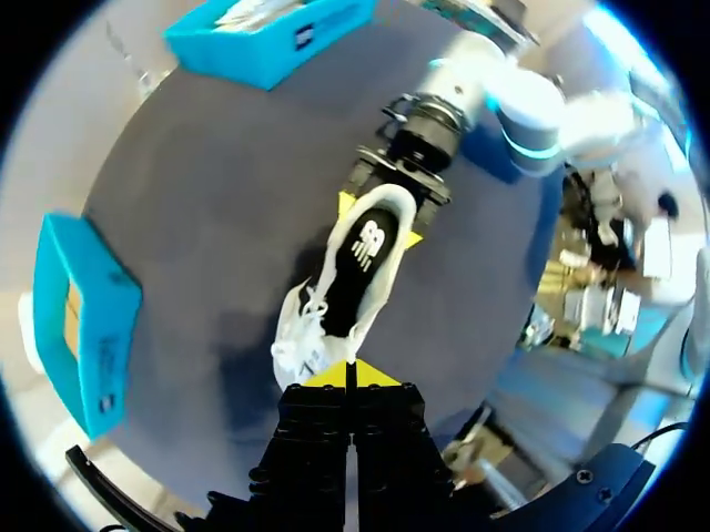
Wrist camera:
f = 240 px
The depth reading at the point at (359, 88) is 328 mm.
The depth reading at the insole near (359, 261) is 292 mm.
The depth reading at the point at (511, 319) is 365 mm.
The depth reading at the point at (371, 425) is 67 mm.
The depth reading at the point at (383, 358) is 333 mm.
